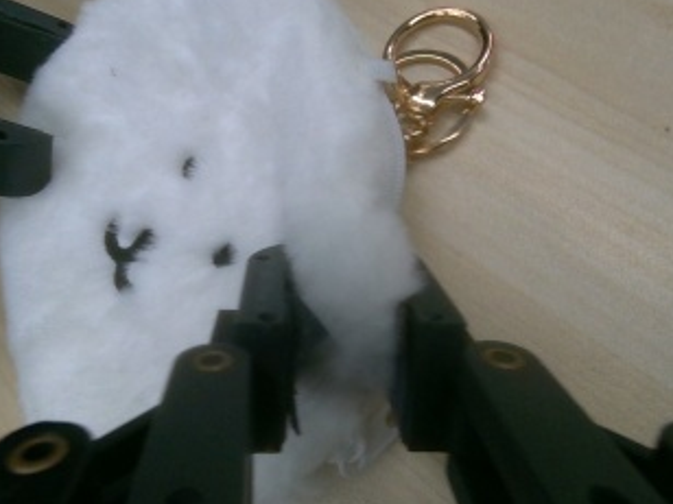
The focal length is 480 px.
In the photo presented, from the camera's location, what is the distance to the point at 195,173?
10.9 centimetres

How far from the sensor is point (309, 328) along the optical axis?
3.22 inches

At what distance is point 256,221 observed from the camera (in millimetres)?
98

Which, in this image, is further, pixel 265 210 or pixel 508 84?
pixel 508 84

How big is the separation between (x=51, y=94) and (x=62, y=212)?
0.125 feet

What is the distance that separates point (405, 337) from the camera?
0.260 ft

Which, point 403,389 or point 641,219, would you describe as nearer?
point 403,389

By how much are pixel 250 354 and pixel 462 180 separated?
74 millimetres

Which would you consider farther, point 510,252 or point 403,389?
point 510,252

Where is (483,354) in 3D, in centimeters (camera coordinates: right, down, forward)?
(2.1, 1.5, 7.2)

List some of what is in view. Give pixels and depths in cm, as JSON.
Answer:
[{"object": "white fur", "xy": [339, 317], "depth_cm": 8.1}]

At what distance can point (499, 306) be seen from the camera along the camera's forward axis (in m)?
0.114

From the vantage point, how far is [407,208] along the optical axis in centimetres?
12.3

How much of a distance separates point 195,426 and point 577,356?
8.7cm

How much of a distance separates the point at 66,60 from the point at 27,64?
1.37 inches

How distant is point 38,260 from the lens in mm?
109

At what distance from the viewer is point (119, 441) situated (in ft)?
0.178

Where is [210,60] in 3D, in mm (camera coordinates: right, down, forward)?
(-31, -48, 116)
